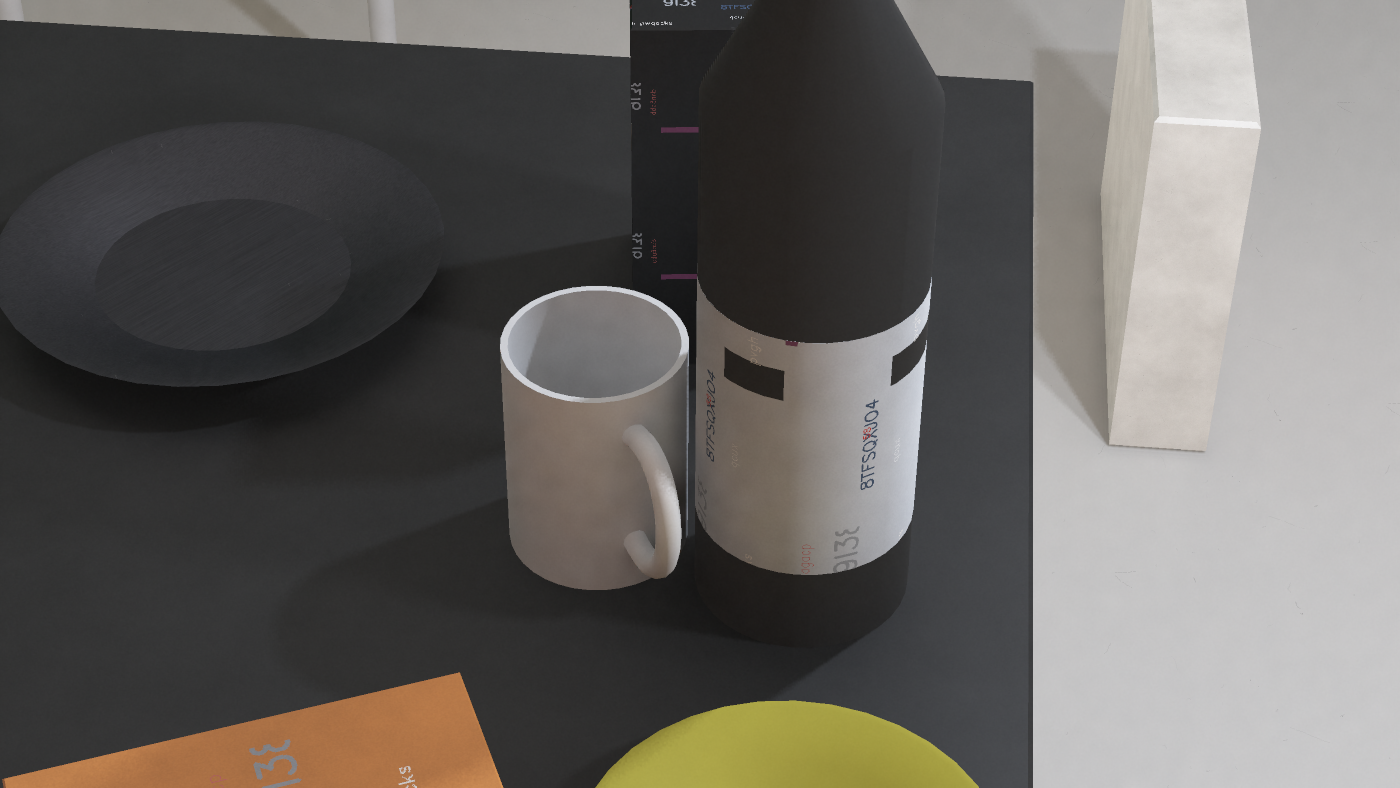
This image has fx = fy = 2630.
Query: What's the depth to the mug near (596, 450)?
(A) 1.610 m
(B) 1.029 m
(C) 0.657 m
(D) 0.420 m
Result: B
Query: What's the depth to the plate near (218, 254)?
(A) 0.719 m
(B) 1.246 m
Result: B
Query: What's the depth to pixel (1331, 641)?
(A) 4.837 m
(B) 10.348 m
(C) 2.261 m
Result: C
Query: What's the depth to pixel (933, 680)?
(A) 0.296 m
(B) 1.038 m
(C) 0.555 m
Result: B
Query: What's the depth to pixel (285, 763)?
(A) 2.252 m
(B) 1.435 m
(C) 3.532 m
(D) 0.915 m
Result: D
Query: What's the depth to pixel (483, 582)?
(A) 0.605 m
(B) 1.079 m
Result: B
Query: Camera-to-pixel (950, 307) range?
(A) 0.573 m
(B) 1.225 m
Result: B
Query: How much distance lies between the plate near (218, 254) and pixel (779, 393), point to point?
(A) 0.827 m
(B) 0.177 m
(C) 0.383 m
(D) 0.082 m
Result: C
